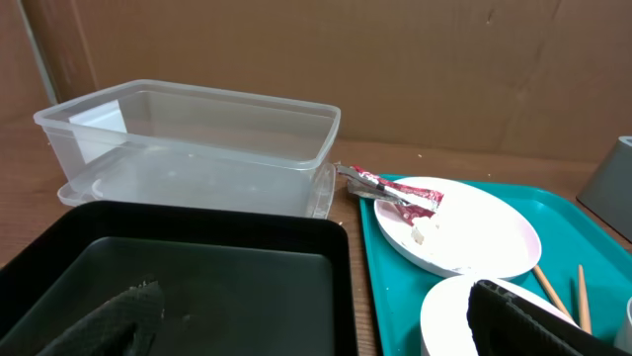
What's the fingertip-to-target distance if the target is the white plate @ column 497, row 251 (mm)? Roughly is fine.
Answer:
333
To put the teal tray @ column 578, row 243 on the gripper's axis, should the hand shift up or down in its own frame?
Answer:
down
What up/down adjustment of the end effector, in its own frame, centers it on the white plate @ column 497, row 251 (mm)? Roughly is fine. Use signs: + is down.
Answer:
157
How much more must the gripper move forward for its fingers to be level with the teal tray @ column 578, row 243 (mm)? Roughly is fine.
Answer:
245
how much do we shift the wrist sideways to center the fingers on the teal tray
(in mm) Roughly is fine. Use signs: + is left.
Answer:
-321
